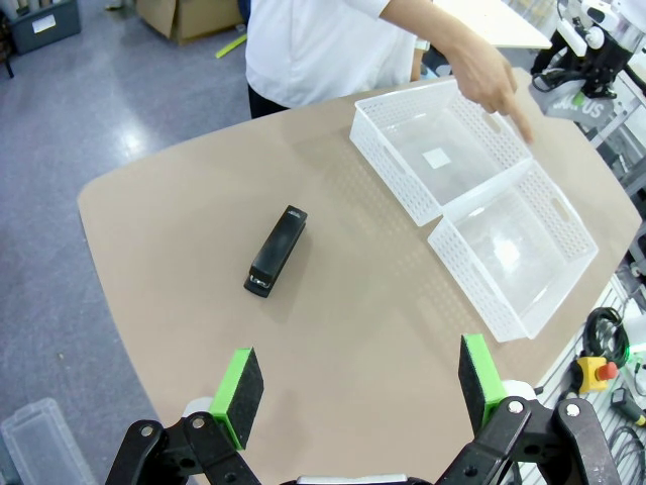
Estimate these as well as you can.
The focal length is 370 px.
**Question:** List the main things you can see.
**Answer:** Stapler, two white baskets, table, person, gripper

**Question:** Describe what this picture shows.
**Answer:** A robot gripper with green-edged fingers faces a tan table holding a black stapler and two white plastic baskets, while a person in a white top reaches toward the baskets.

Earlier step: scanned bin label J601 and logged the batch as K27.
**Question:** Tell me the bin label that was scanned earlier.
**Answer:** J601

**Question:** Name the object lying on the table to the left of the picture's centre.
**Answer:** It is a black stapler.

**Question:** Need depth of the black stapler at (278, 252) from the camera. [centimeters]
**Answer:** 42.0

